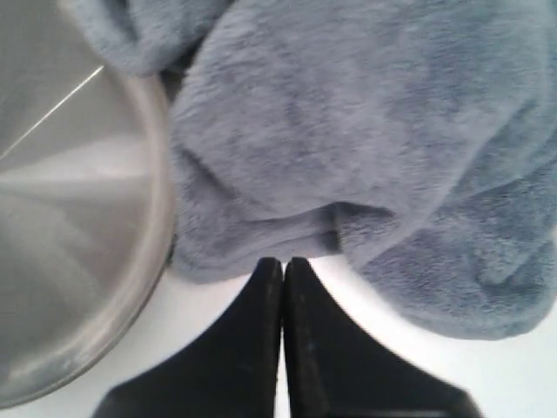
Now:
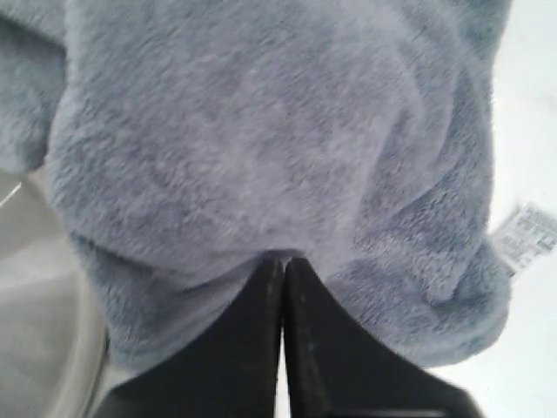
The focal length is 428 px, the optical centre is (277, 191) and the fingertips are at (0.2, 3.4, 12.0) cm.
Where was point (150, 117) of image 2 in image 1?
[309, 54]
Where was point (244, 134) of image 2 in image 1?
[383, 89]
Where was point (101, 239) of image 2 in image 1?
[209, 159]
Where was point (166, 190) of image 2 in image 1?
[294, 128]
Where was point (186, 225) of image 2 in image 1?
[297, 165]
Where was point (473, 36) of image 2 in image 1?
out of view
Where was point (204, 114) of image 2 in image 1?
[356, 62]
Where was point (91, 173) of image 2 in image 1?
[234, 96]
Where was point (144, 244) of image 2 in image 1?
[249, 173]
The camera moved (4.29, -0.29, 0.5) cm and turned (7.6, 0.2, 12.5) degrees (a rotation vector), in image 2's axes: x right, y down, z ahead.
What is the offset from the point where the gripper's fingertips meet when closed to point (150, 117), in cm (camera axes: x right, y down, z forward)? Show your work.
In image 1: (309, 54)
Lens distortion: small
Corrected for the turn = (309, 54) rotated by (-7.6, -0.2, -12.5) degrees = (283, 111)
Parallax in x = 283 - 150 = 133 px
Pixels from centre = 283 - 277 = 6 px
Depth = (focal length · move right - pixels from centre · move ahead) / parallax = (428 · 4.29 - 6 · 0.5) / 133 = (1836.12 - 3) / 133 = 1833.12 / 133 = 13.8 cm
Right of the camera = (x - centre x) · depth / focal length = (150 - 277) · 13.8 / 428 = -4.1 cm
Down from the camera = (y - centre y) · depth / focal length = (117 - 191) · 13.8 / 428 = -2.4 cm
From the fingertips = (right, down, depth) - fingertips = (-4.1, -2.4, 13.8) - (0.2, 3.4, 12.0) = (-4.3, -5.8, 1.8) cm
If I closed now, would that point be between the fingertips? no
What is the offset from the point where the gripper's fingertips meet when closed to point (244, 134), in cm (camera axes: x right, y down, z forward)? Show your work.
In image 1: (383, 89)
Lens distortion: small
Corrected for the turn = (383, 89) rotated by (-7.6, -0.2, -12.5) degrees = (361, 127)
Parallax in x = 361 - 244 = 117 px
Pixels from centre = 361 - 277 = 84 px
Depth = (focal length · move right - pixels from centre · move ahead) / parallax = (428 · 4.29 - 84 · 0.5) / 117 = (1836.12 - 42) / 117 = 1794.12 / 117 = 15.3 cm
Right of the camera = (x - centre x) · depth / focal length = (244 - 277) · 15.3 / 428 = -1.2 cm
Down from the camera = (y - centre y) · depth / focal length = (134 - 191) · 15.3 / 428 = -2.0 cm
From the fingertips = (right, down, depth) - fingertips = (-1.2, -2.0, 15.3) - (0.2, 3.4, 12.0) = (-1.4, -5.4, 3.3) cm
If I closed now, would that point be between the fingertips? no
